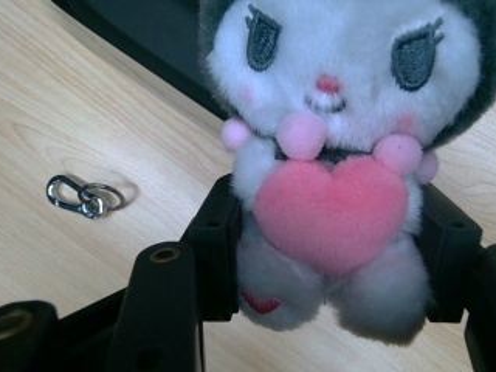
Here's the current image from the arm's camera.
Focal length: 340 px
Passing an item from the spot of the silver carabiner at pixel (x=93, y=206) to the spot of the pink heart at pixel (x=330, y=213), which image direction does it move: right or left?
right

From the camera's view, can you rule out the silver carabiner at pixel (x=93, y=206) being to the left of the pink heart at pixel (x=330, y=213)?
no

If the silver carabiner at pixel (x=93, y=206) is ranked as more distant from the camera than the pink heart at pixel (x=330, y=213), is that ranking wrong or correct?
correct

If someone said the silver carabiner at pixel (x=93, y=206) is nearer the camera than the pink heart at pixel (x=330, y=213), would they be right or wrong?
wrong

